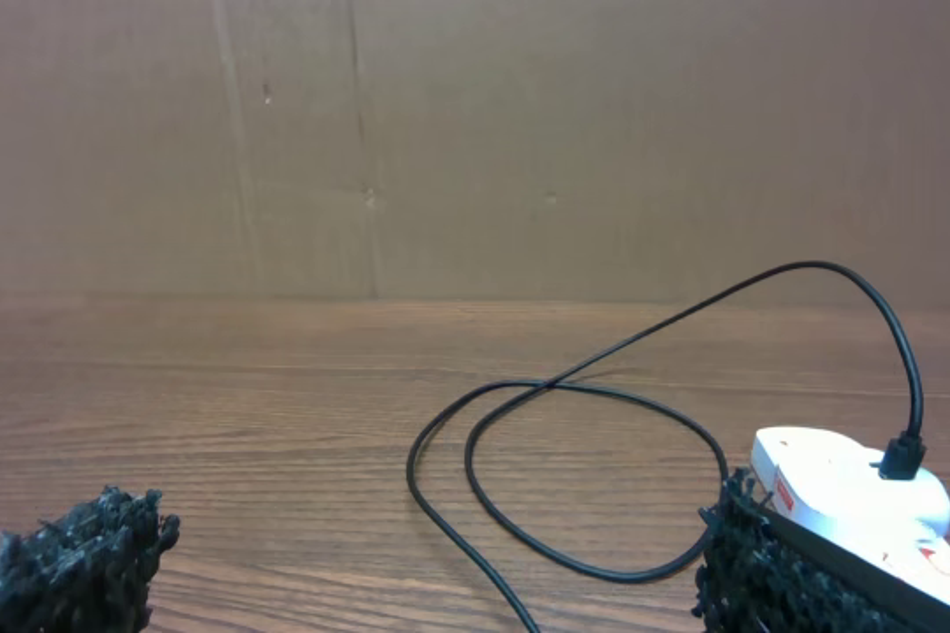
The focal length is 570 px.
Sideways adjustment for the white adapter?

8.0 in to the right

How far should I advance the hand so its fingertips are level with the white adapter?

approximately 5.0 in

